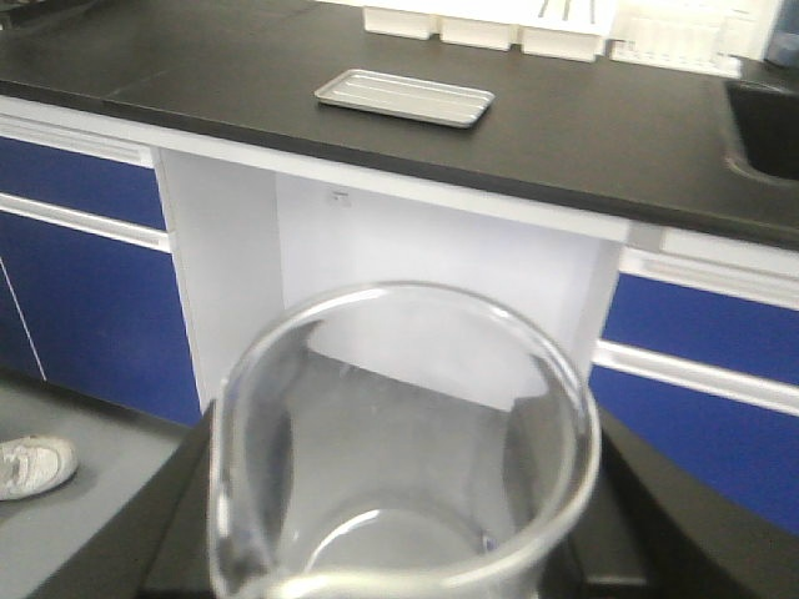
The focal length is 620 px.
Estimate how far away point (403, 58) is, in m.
1.098
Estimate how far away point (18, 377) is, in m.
1.492
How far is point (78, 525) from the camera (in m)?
1.172
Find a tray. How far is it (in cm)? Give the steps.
Location: (365, 90)
Opposite edges: (326, 84), (484, 111)
Apparent span = sqrt((484 - 326)^2 + (111 - 84)^2) = 160 px
True span: about 24.5 cm
Distance from the camera = focal length * true span / apparent span = 620 * 24.5 / 160 = 94.9 cm
